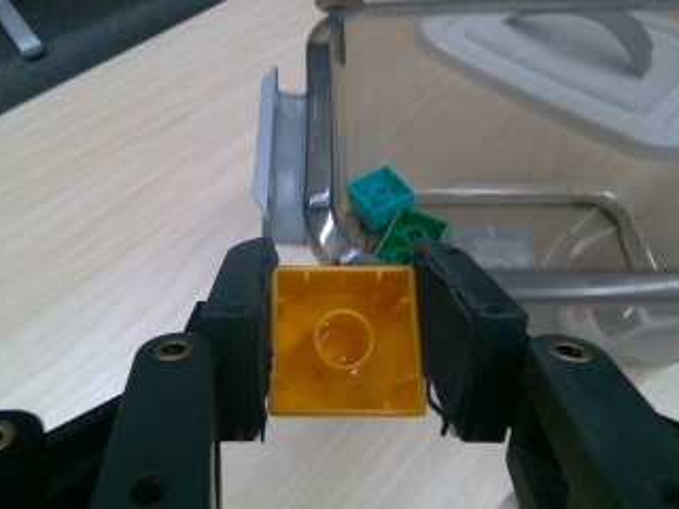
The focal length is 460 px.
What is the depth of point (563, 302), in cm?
14.2
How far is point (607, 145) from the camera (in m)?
0.35
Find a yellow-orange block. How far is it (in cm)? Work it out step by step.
Pixel: (344, 321)
Edges: (347, 268), (347, 414)
Size in pixels = 414 - 268 = 146 px
Actual size ≈ 2.8 cm
Distance from the camera = focal length · actual size / size in pixels = 460 · 2.8 / 146 = 8.8 cm
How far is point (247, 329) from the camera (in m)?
0.08
